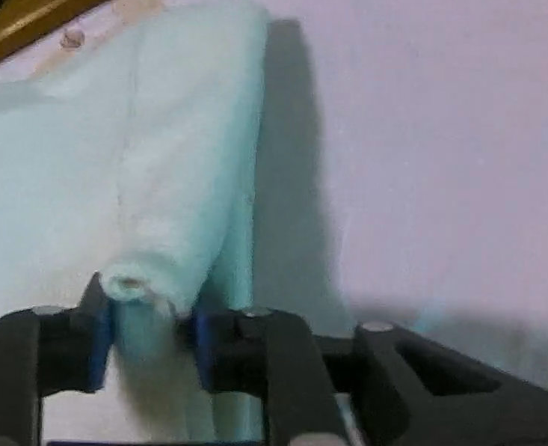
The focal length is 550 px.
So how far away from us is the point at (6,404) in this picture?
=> That's 65 millimeters.
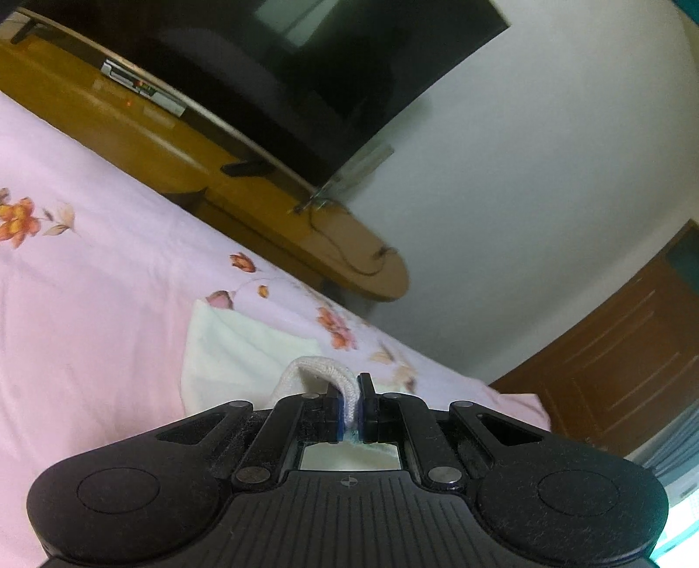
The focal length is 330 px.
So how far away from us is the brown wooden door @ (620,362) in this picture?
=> That's 1387 millimeters.
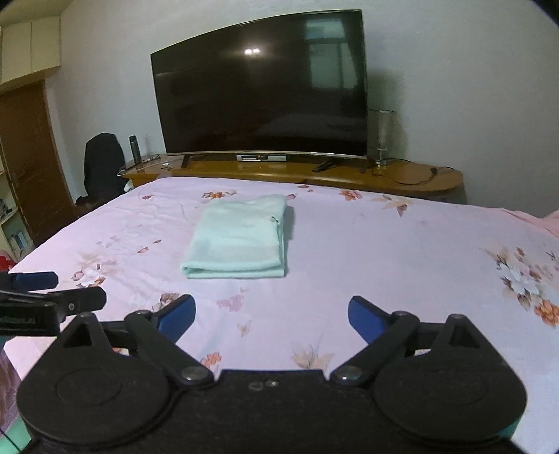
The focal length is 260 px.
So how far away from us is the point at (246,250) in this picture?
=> That's 483 millimeters.
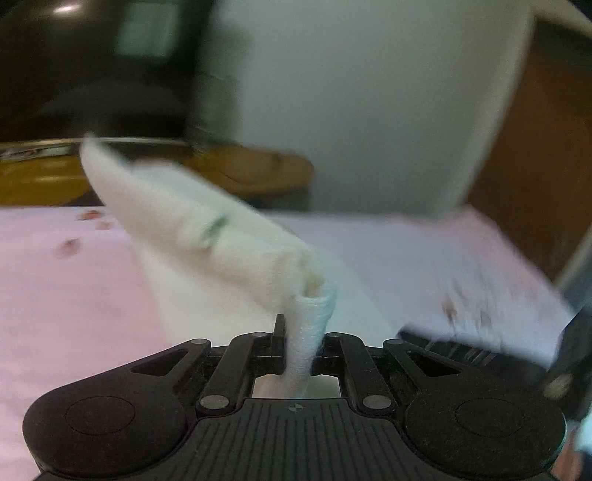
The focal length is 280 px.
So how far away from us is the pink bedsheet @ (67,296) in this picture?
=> That's 218 millimeters.
